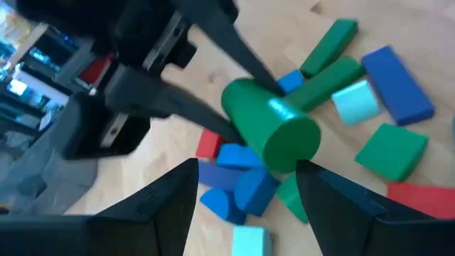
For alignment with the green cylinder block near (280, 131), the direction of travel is right.
